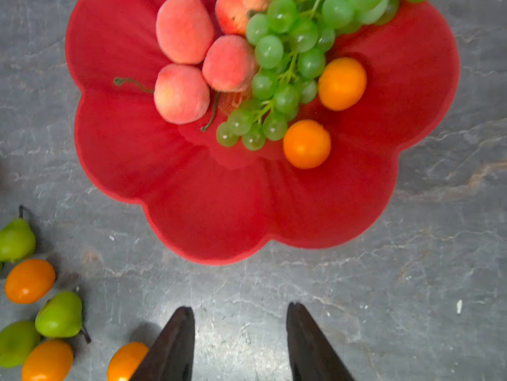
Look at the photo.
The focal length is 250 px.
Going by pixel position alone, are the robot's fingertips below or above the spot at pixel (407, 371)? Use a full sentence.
In the picture, the robot's fingertips are above the spot at pixel (407, 371).
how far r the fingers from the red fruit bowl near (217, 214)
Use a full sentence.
Right now, the red fruit bowl near (217, 214) is 8.9 cm from the gripper tips.
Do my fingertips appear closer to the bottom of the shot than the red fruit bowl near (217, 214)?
Yes.
